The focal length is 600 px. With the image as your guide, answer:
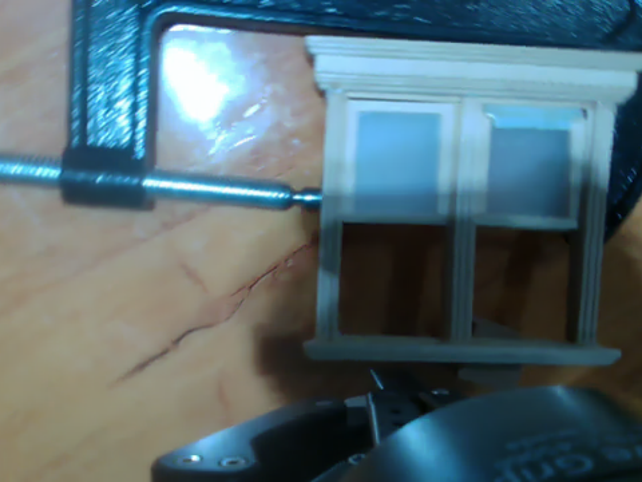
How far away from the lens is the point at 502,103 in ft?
0.958

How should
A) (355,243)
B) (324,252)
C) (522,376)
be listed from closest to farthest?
(324,252) → (355,243) → (522,376)

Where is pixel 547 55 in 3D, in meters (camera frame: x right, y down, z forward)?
(0.103, -0.084, 0.283)

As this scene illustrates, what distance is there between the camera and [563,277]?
33.4 cm

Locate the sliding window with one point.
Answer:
(467, 201)

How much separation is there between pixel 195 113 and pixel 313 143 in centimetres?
6.1

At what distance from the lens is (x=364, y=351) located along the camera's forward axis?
11.10 inches

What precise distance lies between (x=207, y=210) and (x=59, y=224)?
75mm

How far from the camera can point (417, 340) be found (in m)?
0.291

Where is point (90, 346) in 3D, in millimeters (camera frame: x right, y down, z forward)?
(-120, 55, 310)

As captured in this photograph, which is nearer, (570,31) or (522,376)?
(570,31)

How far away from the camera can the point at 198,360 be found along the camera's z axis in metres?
0.318

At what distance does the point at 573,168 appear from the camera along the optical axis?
299mm

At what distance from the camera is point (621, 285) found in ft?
1.112

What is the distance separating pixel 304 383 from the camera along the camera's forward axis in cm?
32.6

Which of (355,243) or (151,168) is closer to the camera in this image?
(151,168)

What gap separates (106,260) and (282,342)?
0.333ft

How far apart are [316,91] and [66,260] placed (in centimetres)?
15.3
